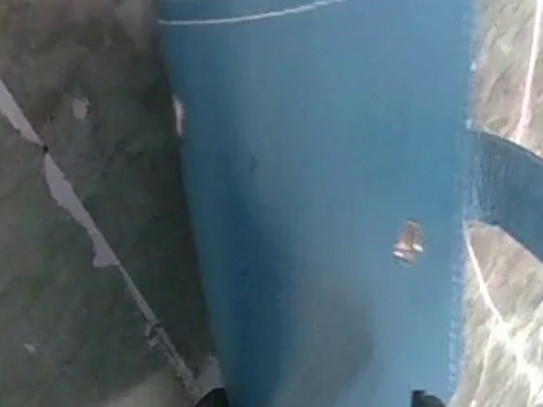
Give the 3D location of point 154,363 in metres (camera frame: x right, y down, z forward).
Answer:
(-0.022, 0.030, 0.156)

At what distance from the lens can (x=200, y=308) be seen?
159mm

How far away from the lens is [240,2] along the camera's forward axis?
0.379 ft

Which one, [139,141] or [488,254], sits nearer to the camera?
[139,141]

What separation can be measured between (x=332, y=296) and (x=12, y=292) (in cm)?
5.2

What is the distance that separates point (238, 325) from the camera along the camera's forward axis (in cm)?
13.2

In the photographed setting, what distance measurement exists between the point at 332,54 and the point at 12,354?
6.9cm

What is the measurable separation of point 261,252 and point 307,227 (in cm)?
1.0

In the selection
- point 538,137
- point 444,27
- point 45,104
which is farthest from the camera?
point 538,137

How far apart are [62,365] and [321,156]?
5.6cm

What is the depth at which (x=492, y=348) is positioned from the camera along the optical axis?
0.241 meters

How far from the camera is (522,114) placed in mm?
209

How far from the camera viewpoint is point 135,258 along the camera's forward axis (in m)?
0.145

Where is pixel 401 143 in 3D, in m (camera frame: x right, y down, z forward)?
(0.023, -0.011, 0.149)

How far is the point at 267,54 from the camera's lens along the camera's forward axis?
0.391 ft

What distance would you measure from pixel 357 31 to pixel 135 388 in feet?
0.248

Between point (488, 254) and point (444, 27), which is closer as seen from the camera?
point (444, 27)

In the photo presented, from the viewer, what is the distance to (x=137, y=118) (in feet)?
0.448

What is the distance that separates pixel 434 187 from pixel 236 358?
5.4 centimetres

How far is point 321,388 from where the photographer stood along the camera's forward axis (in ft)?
0.482

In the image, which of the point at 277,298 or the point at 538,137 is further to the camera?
the point at 538,137

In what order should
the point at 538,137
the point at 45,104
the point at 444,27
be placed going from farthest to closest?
the point at 538,137, the point at 444,27, the point at 45,104

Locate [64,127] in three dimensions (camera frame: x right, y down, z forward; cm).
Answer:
(-3.0, -1.1, 12.9)
